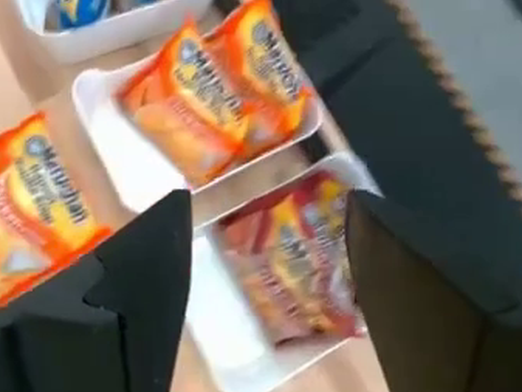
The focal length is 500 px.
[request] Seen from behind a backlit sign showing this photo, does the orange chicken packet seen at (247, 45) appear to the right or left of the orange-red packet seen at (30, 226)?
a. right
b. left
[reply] b.
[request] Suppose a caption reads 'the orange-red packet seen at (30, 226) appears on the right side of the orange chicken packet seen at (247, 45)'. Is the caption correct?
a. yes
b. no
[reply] b.
